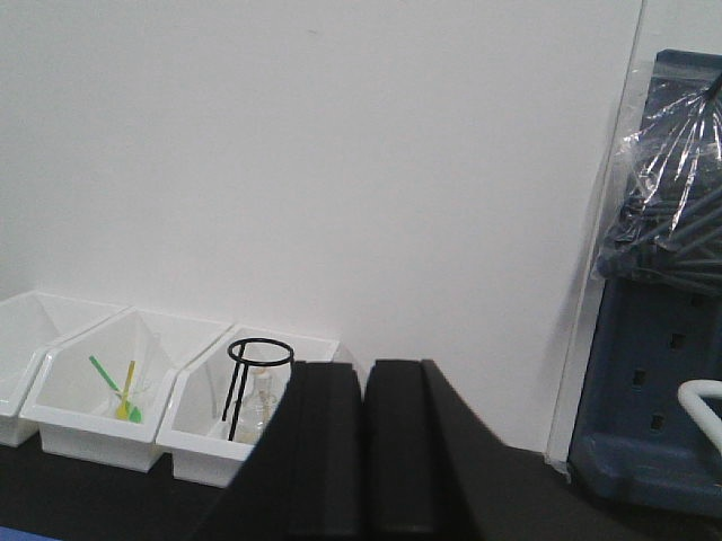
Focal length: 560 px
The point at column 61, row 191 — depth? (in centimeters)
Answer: ~81.0 centimetres
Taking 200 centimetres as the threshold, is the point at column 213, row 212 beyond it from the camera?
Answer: nope
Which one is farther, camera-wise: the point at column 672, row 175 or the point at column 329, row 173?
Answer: the point at column 329, row 173
